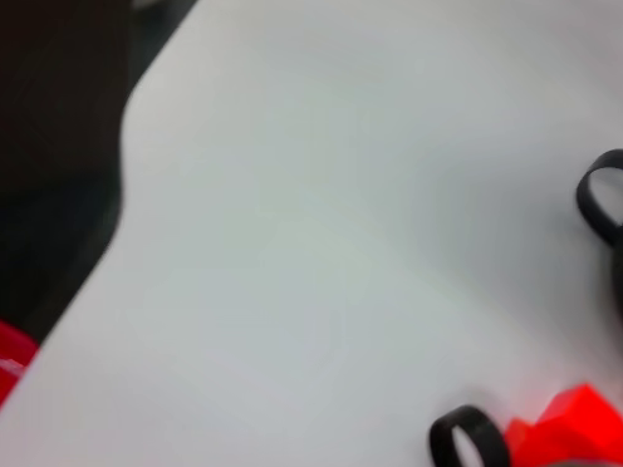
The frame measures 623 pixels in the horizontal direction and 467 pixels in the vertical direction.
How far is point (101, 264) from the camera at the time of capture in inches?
9.79

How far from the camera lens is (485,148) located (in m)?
0.31

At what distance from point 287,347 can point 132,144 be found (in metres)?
0.09

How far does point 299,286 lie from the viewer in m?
0.26

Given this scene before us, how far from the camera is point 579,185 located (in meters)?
0.31

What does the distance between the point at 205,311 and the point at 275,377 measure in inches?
1.25

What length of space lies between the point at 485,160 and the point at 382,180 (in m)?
0.05

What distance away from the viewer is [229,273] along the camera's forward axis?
0.850 feet

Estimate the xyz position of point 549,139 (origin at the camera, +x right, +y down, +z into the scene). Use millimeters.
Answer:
(99, -39, 320)

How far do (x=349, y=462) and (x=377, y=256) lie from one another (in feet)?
0.24

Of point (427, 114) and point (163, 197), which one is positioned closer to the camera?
point (163, 197)

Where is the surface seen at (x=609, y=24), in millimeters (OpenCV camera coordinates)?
(138, -97, 358)

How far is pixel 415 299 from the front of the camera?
0.27 m

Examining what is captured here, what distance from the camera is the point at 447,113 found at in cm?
31.2

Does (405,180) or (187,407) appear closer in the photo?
(187,407)

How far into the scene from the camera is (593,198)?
1.008 feet

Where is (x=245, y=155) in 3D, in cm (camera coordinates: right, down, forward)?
(-2.4, -2.9, 28.0)

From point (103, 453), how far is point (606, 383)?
0.18m

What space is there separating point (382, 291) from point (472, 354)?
3.9 cm

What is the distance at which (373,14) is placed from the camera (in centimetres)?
32.5

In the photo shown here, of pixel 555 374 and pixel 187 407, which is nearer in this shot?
pixel 187 407

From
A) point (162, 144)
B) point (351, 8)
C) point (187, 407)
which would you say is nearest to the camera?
point (187, 407)

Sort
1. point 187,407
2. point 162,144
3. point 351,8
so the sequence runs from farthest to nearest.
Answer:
point 351,8 → point 162,144 → point 187,407
